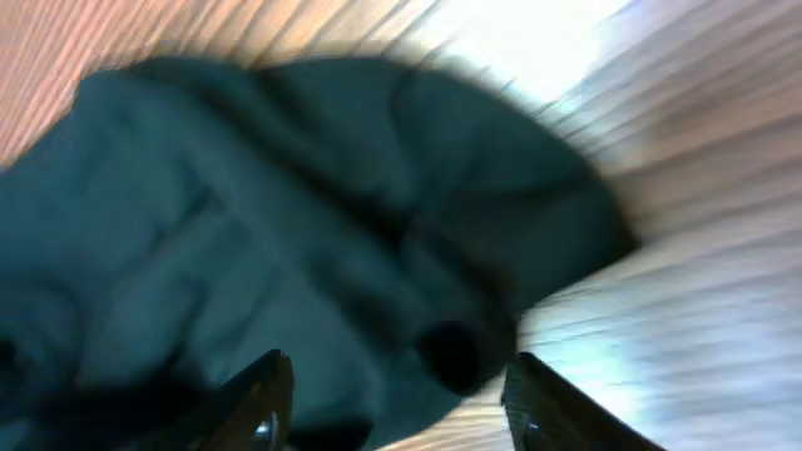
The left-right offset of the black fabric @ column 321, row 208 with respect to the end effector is 2.7 cm to the left.
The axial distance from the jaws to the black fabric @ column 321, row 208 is 5.9 cm.
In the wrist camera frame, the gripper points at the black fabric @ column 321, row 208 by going up.
